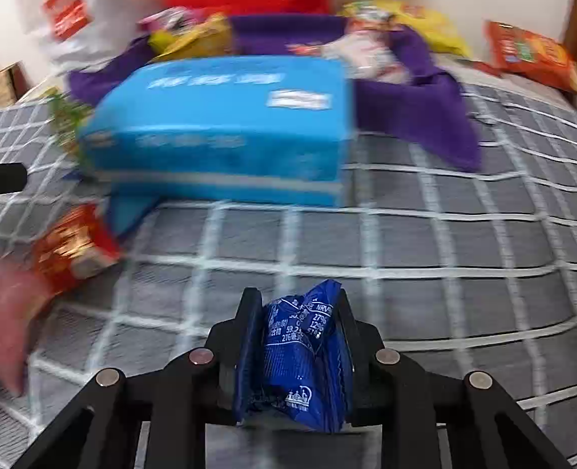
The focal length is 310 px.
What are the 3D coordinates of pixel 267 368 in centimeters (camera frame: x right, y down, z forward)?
(-0.6, 4.0, 8.6)

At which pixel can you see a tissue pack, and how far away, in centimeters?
[217, 128], 13.7 centimeters

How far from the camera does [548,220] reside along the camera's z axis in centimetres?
15.9

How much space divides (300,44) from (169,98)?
23.9 cm

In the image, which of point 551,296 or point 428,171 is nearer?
point 551,296

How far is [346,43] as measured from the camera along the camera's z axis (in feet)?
0.78

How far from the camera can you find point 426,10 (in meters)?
0.34

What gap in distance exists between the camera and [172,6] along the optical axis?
333mm

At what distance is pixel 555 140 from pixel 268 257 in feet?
1.00

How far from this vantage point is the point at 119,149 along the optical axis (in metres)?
0.15

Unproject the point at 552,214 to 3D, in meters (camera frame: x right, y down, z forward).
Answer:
(0.188, -0.011, 0.162)

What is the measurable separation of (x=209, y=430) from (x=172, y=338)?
0.150 feet

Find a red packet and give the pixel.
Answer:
(74,246)

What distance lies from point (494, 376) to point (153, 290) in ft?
0.57

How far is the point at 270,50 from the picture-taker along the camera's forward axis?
312mm

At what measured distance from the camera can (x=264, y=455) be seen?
0.10 meters

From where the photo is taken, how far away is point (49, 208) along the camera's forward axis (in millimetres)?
183

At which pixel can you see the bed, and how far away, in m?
(439, 239), 0.159 m

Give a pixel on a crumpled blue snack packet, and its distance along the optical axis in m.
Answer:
[299,360], 0.084 m

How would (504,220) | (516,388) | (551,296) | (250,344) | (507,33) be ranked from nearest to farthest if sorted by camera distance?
(250,344)
(516,388)
(551,296)
(504,220)
(507,33)

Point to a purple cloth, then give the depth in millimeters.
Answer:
(429, 112), 191 millimeters

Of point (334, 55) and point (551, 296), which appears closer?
point (551, 296)
